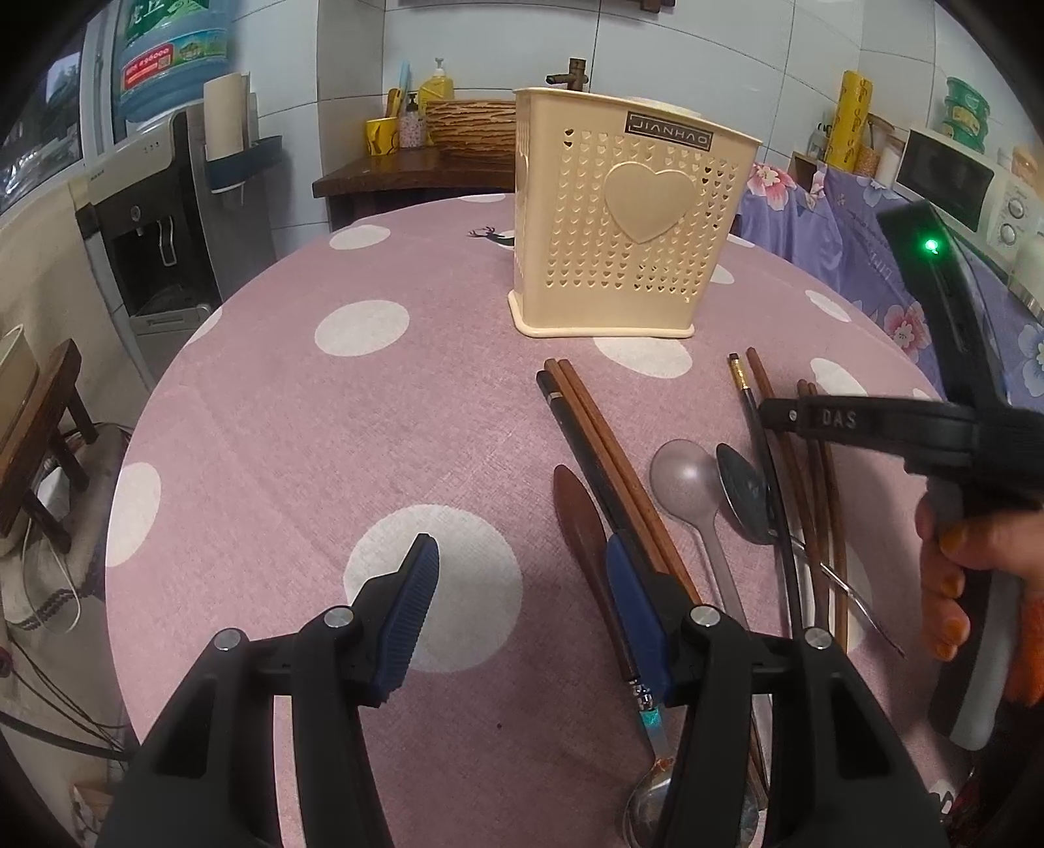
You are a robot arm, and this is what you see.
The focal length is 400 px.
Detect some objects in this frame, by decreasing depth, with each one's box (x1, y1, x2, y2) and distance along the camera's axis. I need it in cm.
- yellow cup: [365, 117, 398, 156], 74.5 cm
- brown wicker basket: [426, 100, 515, 160], 58.9 cm
- beige plastic basket: [509, 88, 760, 338], 18.9 cm
- wooden chopstick: [746, 347, 821, 574], 17.7 cm
- wooden chopstick: [559, 359, 703, 605], 16.9 cm
- metal spoon: [649, 440, 772, 777], 16.7 cm
- wooden chopstick: [809, 383, 849, 653], 16.0 cm
- metal spoon: [716, 444, 906, 658], 16.0 cm
- wooden chopstick: [544, 359, 669, 573], 15.8 cm
- brown wooden spoon: [553, 465, 639, 684], 15.4 cm
- wooden chopstick: [796, 380, 831, 632], 13.9 cm

